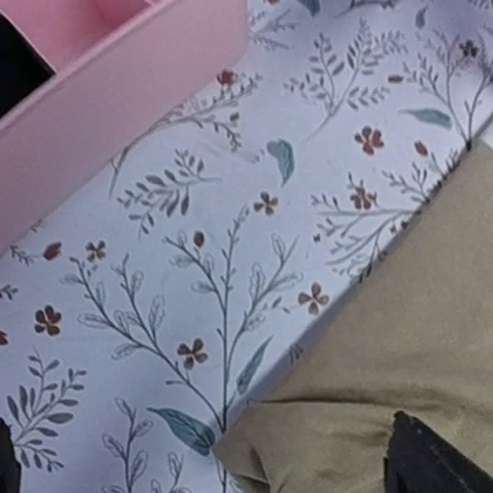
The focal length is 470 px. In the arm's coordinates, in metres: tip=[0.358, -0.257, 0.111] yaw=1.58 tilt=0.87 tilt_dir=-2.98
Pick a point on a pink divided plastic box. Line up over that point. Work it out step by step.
Pink divided plastic box: at (179, 26)
Going straight down, the gripper lands at: (243, 428)
Offset right in the picture ≈ -0.020 m
Offset up in the picture ≈ 0.178 m
Picture right, in the arm's axes = (cos(yaw), sin(yaw)) = (cos(1.58), sin(1.58)) = (-0.009, 1.000)
Picture up, in the arm's axes = (-sin(yaw), cos(yaw)) = (-1.000, -0.009)
Move = offset right × picture right + offset up × picture up = -0.020 × (-0.009, 1.000) + 0.178 × (-1.000, -0.009) = (-0.178, -0.022) m
Target = tip + move = (0.358, -0.257) + (-0.178, -0.022) = (0.180, -0.279) m
Length of the move = √((-0.178)² + (-0.022)²) = 0.179 m
Already lined up (within 0.02 m)? 0.179 ≥ 0.02, so no
